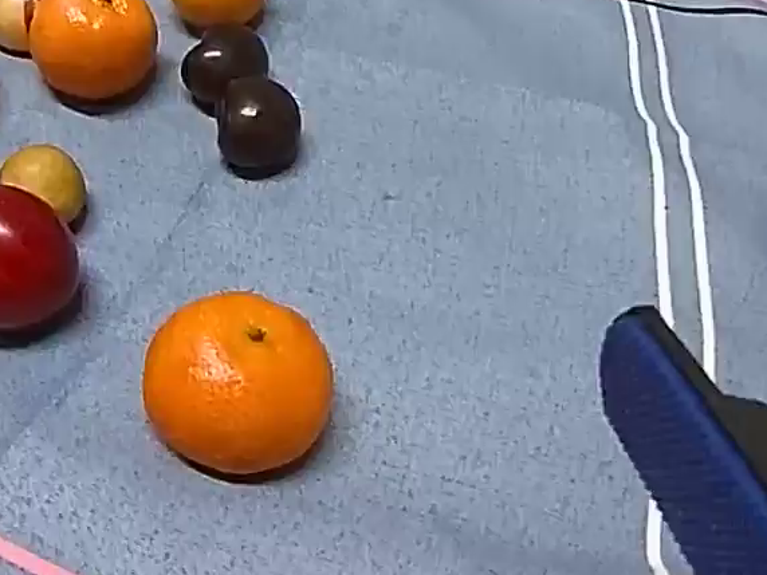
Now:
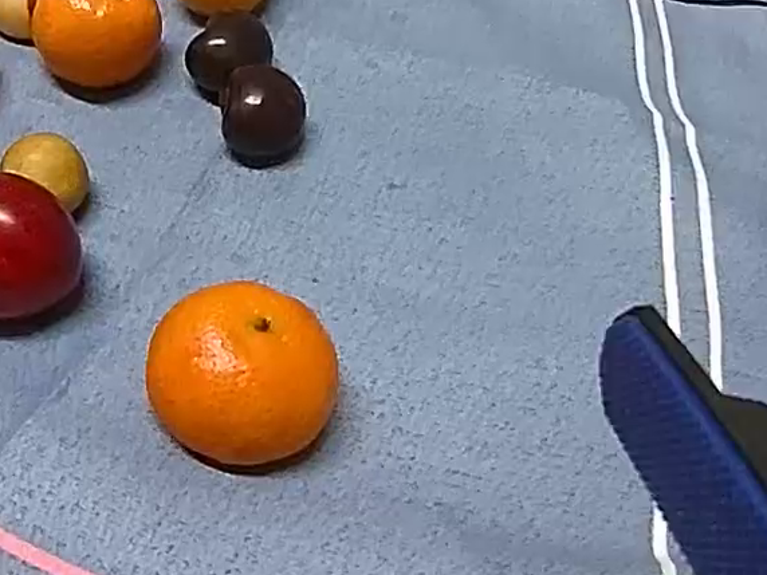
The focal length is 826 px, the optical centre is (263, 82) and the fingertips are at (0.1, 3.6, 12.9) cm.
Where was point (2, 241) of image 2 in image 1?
out of view
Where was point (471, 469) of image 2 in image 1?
[465, 477]
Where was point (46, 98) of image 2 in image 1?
[43, 110]
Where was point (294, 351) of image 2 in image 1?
[289, 361]
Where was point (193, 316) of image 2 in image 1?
[189, 327]
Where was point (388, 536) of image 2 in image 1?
[383, 544]
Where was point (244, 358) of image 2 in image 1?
[239, 368]
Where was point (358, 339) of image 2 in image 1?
[353, 349]
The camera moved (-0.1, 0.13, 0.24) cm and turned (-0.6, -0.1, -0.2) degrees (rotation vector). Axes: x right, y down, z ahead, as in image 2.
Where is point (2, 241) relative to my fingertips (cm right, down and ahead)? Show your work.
Match in image 1: out of view, so can't triangulate
Depth by eye ≈ 19.6 cm
Right of the camera ≈ -6.5 cm
Down from the camera ≈ 4.0 cm
Offset = (right, down, depth) − fingertips = (-6.5, 4.0, 19.6) − (0.1, 3.6, 12.9) = (-6.6, 0.4, 6.7) cm
If I closed now, would that point be between the fingertips? no
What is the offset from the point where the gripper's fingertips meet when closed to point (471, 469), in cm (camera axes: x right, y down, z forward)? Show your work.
Match in image 1: (465, 477)
Lens distortion: too large to triangulate
Depth by eye ≈ 17.7 cm
Right of the camera ≈ 5.0 cm
Down from the camera ≈ 9.2 cm
Offset = (right, down, depth) − fingertips = (5.0, 9.2, 17.7) − (0.1, 3.6, 12.9) = (4.9, 5.6, 4.8) cm
If I closed now, would that point be between the fingertips? no
